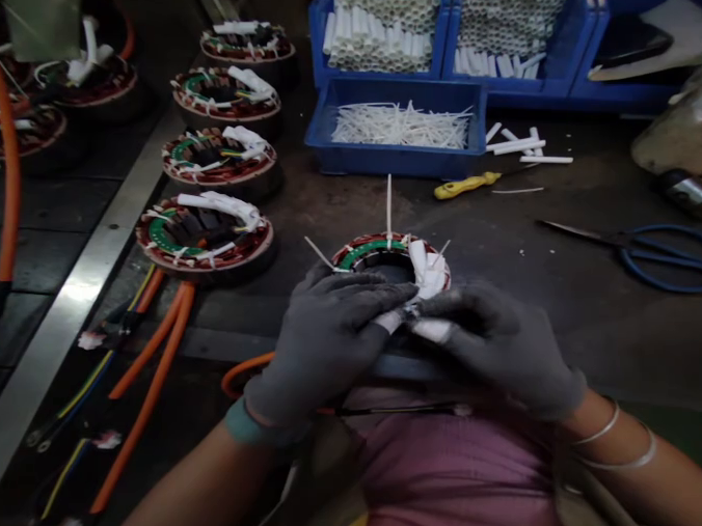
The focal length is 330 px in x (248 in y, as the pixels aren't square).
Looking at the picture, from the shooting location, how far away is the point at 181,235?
366 mm

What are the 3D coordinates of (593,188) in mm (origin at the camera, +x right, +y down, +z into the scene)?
(297, -122, 372)

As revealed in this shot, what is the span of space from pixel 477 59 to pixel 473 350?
21.50 inches

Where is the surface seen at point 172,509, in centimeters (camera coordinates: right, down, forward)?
(-12.2, 22.8, 22.9)

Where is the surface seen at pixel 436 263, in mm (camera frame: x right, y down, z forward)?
(80, 1, 293)

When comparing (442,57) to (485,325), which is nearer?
(485,325)

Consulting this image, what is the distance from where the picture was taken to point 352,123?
43.3 centimetres

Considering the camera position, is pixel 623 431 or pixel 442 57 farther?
pixel 442 57

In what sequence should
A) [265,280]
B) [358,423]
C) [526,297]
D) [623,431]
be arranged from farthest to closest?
[358,423] > [265,280] > [526,297] > [623,431]

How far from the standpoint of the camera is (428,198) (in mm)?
394

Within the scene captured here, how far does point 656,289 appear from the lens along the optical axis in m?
0.304

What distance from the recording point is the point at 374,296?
241mm

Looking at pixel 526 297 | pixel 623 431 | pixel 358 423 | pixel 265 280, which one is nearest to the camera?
pixel 623 431

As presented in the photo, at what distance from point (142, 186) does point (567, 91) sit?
542 millimetres

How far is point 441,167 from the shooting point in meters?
0.370

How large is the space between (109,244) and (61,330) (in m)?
0.134

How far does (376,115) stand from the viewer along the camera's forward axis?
0.429 meters

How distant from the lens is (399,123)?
1.356ft

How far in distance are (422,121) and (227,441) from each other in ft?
1.545

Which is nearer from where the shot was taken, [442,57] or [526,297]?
[526,297]

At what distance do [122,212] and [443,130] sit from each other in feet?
1.372

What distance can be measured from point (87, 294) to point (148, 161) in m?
0.233

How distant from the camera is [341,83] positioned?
0.442 metres
